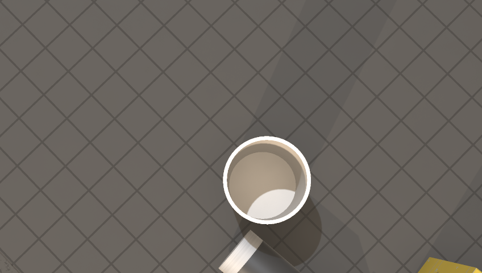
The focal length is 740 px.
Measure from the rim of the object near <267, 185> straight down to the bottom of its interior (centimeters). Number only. 11.4
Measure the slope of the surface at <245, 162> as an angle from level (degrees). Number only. 0
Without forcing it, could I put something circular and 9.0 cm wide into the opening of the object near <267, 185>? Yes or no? no
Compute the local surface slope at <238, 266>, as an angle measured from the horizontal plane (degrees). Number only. 23
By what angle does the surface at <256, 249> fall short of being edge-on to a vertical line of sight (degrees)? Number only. 56
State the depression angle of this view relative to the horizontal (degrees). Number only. 84
